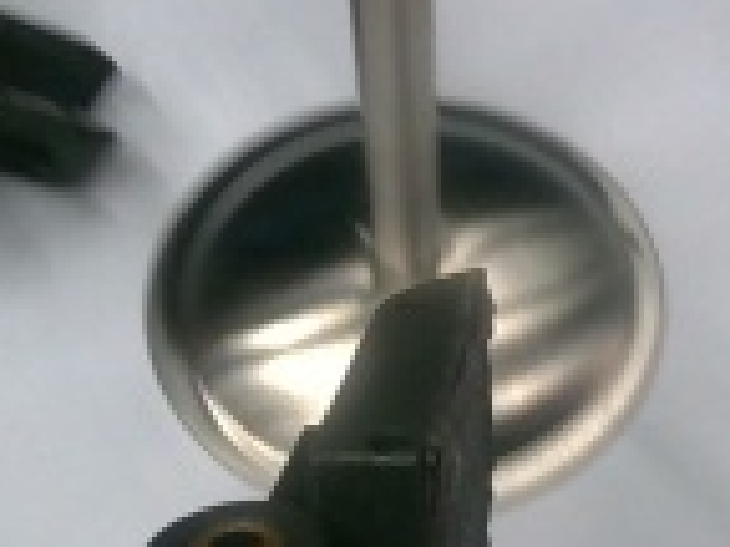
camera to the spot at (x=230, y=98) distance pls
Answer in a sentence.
In this image, the depth of the spot at (x=230, y=98) is roughly 0.378 m.
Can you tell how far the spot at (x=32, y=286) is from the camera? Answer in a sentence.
In this image, the depth of the spot at (x=32, y=286) is roughly 0.337 m.
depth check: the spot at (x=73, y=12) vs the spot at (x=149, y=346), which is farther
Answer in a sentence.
Of the spot at (x=73, y=12) and the spot at (x=149, y=346), the more distant from the viewpoint is the spot at (x=73, y=12).
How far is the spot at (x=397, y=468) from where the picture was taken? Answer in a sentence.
The z-distance from the camera to the spot at (x=397, y=468) is 0.074 m.
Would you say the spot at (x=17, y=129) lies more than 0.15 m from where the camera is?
yep
